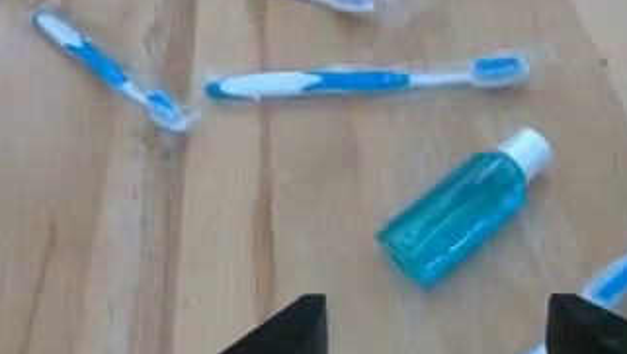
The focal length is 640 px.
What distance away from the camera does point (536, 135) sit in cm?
28.9

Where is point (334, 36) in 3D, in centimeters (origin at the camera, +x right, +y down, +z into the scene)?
(1.4, -8.6, 39.1)

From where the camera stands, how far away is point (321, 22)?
401mm

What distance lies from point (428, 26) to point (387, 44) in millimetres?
28

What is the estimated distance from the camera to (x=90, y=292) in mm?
313

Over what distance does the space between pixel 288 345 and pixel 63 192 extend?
1.001ft

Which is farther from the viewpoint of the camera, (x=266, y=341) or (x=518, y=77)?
(x=518, y=77)

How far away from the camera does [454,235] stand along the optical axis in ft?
0.890

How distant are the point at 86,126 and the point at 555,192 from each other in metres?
0.268

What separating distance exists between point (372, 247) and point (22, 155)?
0.716 ft

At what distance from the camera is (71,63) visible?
425 millimetres

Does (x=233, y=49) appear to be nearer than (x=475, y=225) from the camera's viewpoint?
No

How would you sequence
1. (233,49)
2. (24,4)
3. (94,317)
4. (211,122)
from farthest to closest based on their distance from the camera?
(24,4)
(233,49)
(211,122)
(94,317)

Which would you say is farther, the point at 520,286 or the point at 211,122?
the point at 211,122

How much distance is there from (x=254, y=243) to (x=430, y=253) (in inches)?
3.52

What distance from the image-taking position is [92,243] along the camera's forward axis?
1.087 ft

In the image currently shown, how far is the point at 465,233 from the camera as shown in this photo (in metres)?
0.272

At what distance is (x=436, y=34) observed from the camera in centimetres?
37.4

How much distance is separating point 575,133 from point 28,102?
325mm

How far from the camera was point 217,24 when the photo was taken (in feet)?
1.378

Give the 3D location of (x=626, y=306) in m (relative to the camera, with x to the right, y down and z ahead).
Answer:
(0.132, 0.054, 0.251)

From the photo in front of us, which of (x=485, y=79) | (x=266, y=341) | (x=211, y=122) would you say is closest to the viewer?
(x=266, y=341)

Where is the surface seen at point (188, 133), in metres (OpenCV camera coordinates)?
(-0.069, -0.024, 0.364)
